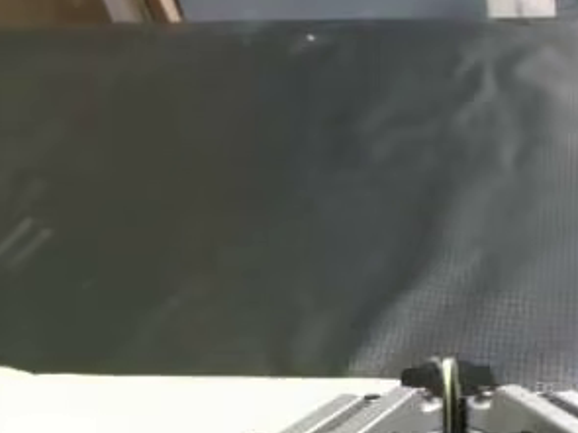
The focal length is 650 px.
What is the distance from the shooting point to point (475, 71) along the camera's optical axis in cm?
37.4

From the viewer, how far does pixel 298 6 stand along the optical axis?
2546 millimetres

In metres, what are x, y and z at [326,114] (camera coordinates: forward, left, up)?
(0.381, -0.023, 0.059)

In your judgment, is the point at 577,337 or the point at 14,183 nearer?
the point at 577,337

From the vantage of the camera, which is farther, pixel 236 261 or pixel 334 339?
pixel 236 261

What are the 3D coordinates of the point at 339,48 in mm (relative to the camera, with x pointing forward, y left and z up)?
(438, -36, 113)

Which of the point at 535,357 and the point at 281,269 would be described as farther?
the point at 281,269

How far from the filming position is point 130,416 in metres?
0.252

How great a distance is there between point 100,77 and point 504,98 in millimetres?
292

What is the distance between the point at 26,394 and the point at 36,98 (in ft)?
0.894

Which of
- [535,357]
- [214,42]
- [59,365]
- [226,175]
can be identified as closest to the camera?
[535,357]

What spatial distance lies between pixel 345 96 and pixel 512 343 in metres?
0.205

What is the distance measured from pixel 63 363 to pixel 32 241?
0.307 ft

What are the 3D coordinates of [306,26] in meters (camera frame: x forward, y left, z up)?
(0.476, -0.015, 0.138)

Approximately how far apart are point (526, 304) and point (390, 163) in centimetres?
11.6

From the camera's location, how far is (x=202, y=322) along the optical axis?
0.285 metres

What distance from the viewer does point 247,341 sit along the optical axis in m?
0.269

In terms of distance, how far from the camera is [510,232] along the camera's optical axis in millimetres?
272

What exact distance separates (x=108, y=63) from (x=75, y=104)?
0.177 feet

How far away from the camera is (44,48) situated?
1.835 feet

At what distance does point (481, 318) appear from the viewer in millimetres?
244

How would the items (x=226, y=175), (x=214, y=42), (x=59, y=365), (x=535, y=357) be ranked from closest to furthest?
(x=535, y=357), (x=59, y=365), (x=226, y=175), (x=214, y=42)

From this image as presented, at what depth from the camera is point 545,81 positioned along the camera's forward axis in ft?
1.144
